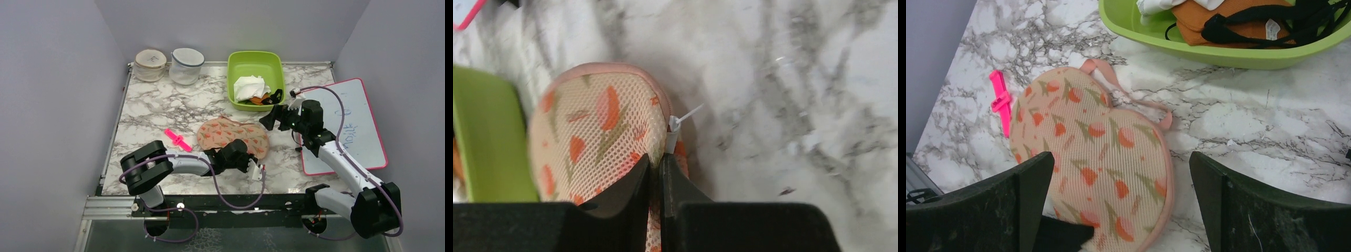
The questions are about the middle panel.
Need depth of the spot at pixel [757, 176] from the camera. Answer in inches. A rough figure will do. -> 6 inches
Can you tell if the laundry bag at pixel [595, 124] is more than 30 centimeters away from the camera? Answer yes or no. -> no
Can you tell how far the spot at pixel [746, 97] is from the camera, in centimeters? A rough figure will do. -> 16 centimeters
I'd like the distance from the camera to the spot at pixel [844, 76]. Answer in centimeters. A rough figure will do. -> 13 centimeters
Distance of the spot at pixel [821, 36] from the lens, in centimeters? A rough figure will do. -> 13 centimeters
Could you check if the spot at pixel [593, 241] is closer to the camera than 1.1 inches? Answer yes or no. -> no
